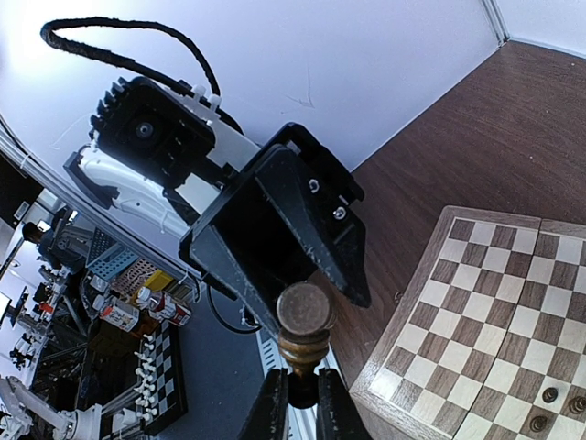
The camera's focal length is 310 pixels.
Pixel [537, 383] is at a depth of 8.1 inches.
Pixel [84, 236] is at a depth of 39.0 inches.
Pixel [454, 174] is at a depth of 17.9 inches.
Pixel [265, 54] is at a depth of 20.9 inches.
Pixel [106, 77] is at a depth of 18.2 inches.
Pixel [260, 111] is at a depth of 23.3 inches.
